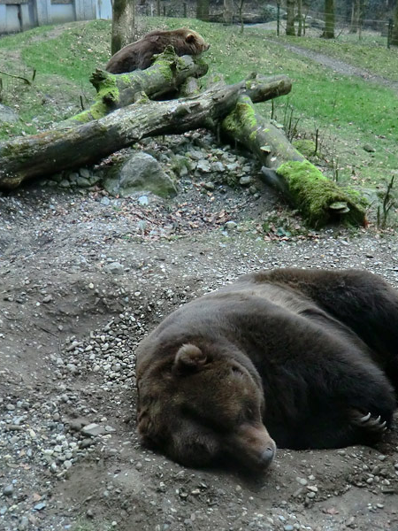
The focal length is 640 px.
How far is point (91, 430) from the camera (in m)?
4.855
